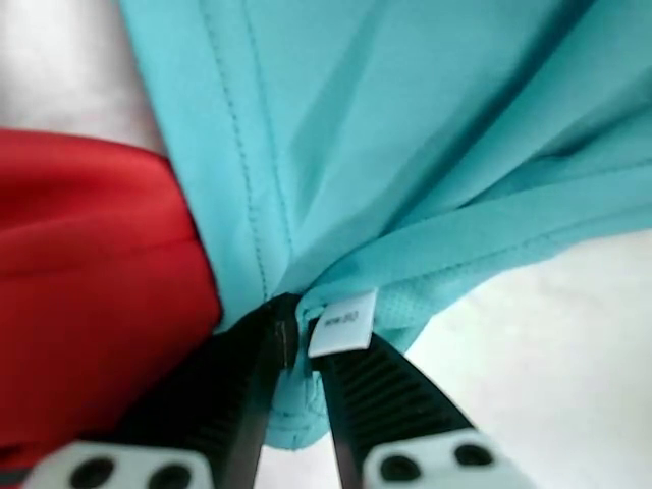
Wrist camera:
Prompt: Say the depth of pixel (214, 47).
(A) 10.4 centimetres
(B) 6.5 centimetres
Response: A

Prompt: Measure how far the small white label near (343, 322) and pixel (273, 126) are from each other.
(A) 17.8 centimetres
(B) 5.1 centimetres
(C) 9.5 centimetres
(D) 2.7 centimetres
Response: B

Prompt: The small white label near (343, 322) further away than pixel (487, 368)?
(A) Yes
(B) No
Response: B

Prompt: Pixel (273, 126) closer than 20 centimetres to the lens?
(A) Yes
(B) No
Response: A

